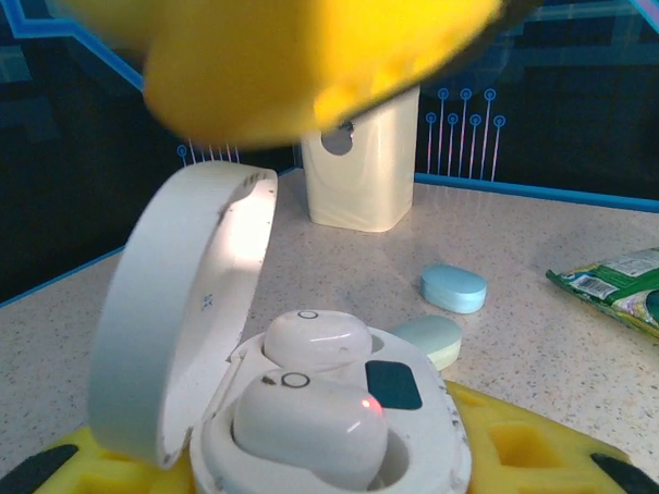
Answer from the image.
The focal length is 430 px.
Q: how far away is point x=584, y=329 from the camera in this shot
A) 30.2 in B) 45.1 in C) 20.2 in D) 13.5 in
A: D) 13.5 in
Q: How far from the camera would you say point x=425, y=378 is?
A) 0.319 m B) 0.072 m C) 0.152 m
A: B) 0.072 m
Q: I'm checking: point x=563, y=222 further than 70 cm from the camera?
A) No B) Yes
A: A) No
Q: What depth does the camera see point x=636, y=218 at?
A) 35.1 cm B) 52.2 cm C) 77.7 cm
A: B) 52.2 cm
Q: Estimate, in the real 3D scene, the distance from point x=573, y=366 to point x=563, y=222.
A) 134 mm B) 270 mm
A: B) 270 mm
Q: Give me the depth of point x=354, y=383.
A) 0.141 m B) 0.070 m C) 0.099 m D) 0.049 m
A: B) 0.070 m
